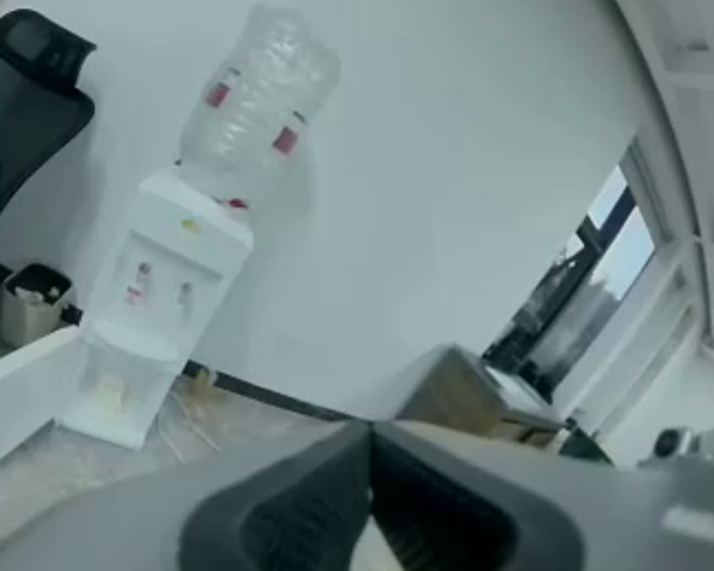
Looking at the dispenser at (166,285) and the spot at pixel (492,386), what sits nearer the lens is the dispenser at (166,285).
